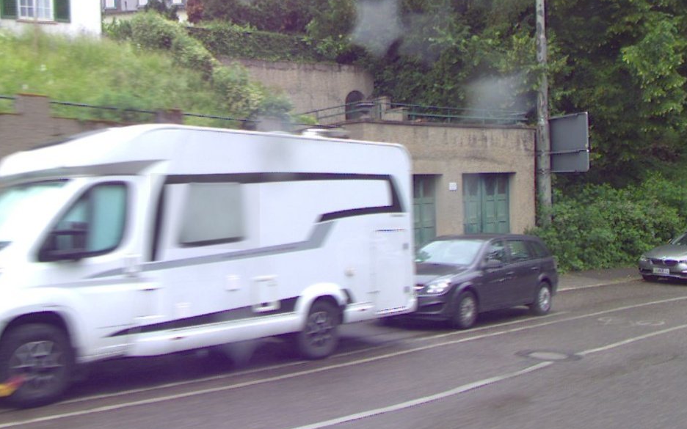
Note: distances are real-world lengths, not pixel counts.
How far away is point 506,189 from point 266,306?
15.6 m

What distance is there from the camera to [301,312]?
8716 mm

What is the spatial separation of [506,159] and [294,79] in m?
8.19

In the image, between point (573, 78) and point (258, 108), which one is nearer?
point (258, 108)

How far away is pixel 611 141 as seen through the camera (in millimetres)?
27365

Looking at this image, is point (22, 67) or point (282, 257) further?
point (22, 67)

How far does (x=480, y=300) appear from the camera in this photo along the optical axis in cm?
1262

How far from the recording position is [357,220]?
9583mm

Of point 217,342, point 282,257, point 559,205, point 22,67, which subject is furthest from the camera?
point 559,205

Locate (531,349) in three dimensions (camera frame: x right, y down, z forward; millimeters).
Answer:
(2347, 1655, 9681)

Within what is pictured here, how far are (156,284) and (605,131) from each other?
76.9ft

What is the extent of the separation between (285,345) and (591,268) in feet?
49.8

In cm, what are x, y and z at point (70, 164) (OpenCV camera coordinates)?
(-259, -46, 657)

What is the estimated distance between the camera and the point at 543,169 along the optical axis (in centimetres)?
2330

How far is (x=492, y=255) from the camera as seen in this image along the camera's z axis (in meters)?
12.5

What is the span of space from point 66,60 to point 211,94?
3.89 meters

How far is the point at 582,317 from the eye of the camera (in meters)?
12.9

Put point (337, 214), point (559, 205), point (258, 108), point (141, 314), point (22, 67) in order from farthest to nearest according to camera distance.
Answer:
point (559, 205) → point (258, 108) → point (22, 67) → point (337, 214) → point (141, 314)

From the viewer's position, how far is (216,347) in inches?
296

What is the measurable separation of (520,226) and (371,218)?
45.1ft

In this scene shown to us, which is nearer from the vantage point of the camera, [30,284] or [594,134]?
[30,284]

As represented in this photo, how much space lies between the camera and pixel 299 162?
8735 mm

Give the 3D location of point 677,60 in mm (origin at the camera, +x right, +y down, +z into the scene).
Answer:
(13047, -5870, 31319)
